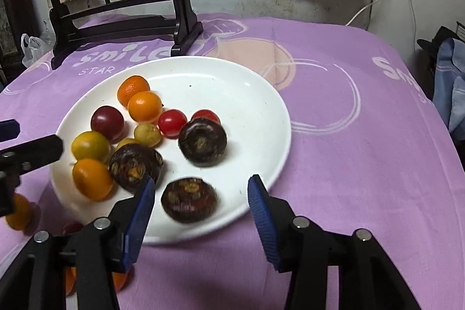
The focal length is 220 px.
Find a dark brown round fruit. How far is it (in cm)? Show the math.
Pixel: (202, 140)
Edge pixels: (181, 129), (223, 154)
Size in the image = √((223 − 181)² + (154 − 129)²) = 49 px
Physical size ≈ 4.2 cm
Depth = focal length × physical size ÷ size in the image = 220 × 4.2 ÷ 49 = 18.9 cm
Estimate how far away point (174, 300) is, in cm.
12.2
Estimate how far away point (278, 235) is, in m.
0.07
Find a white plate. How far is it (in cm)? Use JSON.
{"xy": [251, 109], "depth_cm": 24.4}
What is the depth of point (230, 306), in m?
0.12
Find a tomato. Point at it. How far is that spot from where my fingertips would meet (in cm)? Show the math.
Where the fingertips would meet: pixel (204, 185), depth ≈ 12.9 cm
Tomato: pixel (170, 122), depth ≈ 22.1 cm
Forward = object depth − fingertip depth = 22.1 − 12.9 = 9.2 cm
Right of the fingertips ≈ -3.3 cm
Down from the fingertips ≈ -3.9 cm
Straight-line distance = √(forward² + right² + down²) = √(9.2² + (-3.3)² + (-3.9)²) = 10.5 cm
